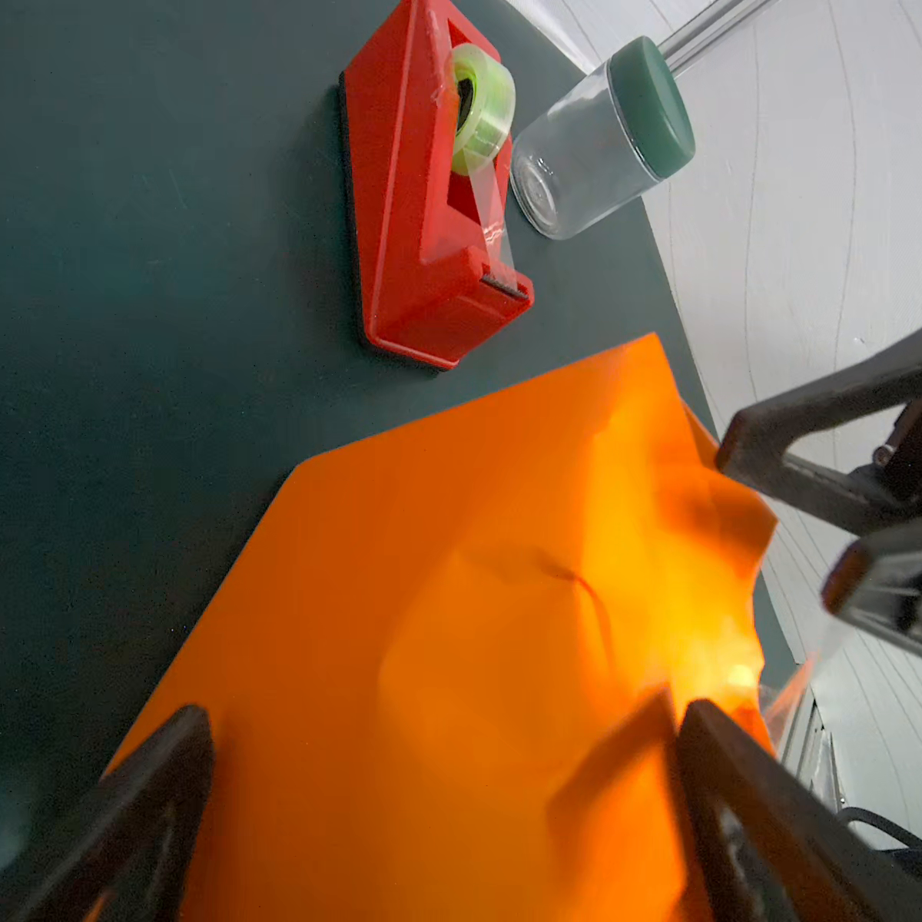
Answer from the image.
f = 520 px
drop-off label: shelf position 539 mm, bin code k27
Input: Up or down, going by the wrist camera, to point the end effector at the red tape dispenser at column 430, row 239?
Output: The gripper should go up.
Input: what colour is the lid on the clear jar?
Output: dark green
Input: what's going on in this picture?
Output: a gripper is over a dark surface with a big creased orange sheet, and a tape dispenser and a lidded jar sit nearby.
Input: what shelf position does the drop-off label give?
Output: the label gives a shelf position of 539 mm.
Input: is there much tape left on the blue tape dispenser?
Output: the tape dispenser is actually red, and it still has a roll of tape on it.
